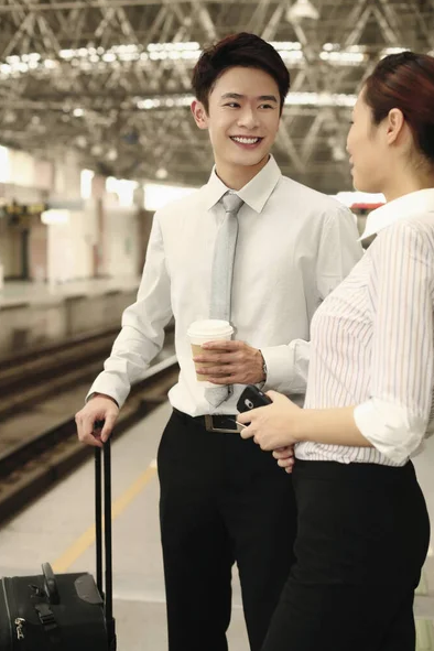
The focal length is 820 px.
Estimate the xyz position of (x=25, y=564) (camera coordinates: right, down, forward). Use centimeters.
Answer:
(-106, 133, 455)

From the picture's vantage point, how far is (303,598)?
1511 millimetres

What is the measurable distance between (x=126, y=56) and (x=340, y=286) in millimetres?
16347

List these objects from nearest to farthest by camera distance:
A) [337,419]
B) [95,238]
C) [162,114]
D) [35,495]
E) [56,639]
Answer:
[337,419] → [56,639] → [35,495] → [162,114] → [95,238]

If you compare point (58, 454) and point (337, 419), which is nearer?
point (337, 419)

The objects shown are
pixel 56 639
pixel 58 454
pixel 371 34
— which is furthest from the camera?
pixel 371 34

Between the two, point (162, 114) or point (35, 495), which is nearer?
point (35, 495)

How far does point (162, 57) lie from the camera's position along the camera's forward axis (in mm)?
16278

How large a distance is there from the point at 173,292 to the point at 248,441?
1.53 feet

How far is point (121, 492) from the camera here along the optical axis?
5.71 metres

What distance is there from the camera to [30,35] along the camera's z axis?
1409 cm

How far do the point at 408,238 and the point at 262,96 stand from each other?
33.5 inches

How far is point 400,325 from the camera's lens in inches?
53.5

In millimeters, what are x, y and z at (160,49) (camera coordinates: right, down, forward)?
(-1130, -5505, 16262)

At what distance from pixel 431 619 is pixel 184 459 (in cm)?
193

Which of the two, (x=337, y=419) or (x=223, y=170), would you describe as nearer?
(x=337, y=419)

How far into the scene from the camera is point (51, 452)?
25.0 feet

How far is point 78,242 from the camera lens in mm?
32904

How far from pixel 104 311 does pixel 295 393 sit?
19.7m

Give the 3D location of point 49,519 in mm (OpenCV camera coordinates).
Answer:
(-1109, 1279, 5391)

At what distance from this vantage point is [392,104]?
1.49m

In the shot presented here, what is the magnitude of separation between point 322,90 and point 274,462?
18.0 meters

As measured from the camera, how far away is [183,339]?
87.0 inches
